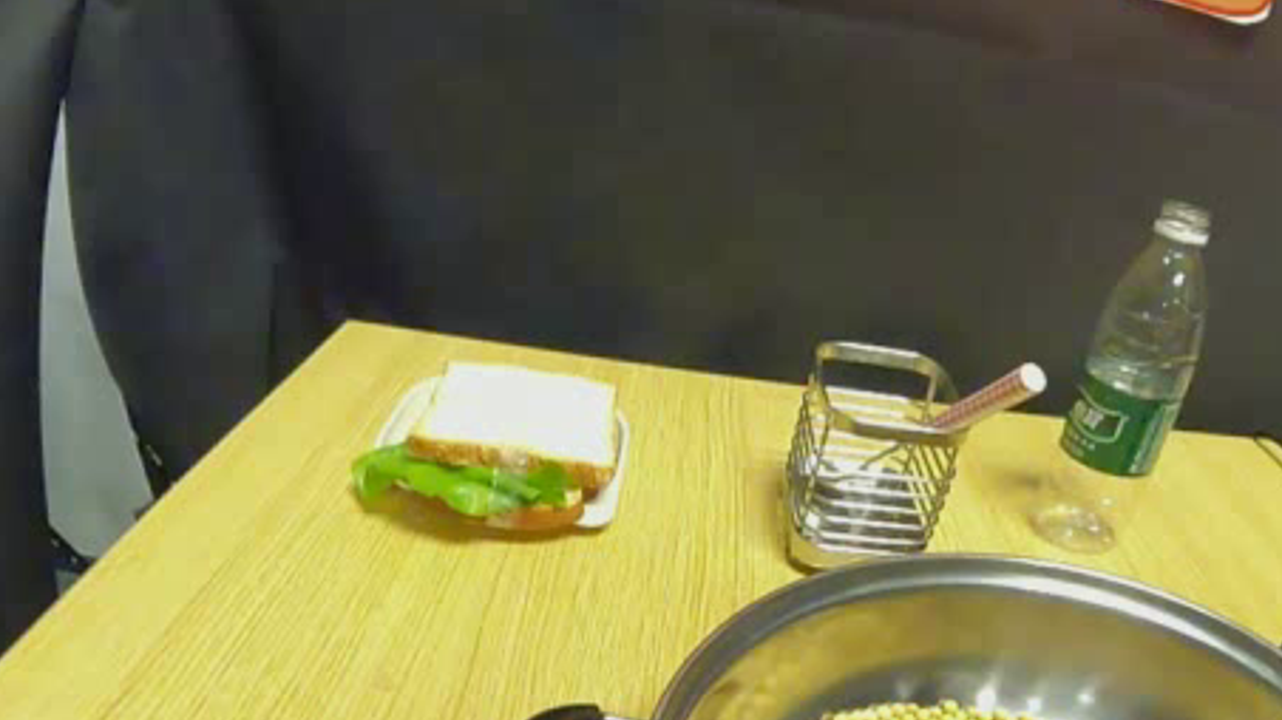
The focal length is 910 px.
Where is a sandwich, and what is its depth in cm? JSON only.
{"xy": [511, 440], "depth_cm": 43.9}
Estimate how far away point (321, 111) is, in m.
0.72
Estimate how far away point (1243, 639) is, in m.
0.28
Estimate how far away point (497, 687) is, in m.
0.34
